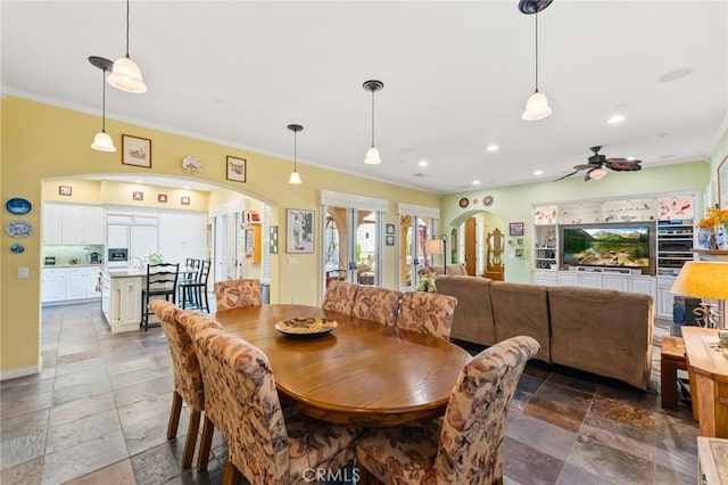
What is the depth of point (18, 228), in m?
3.207
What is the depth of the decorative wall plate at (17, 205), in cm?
319.1
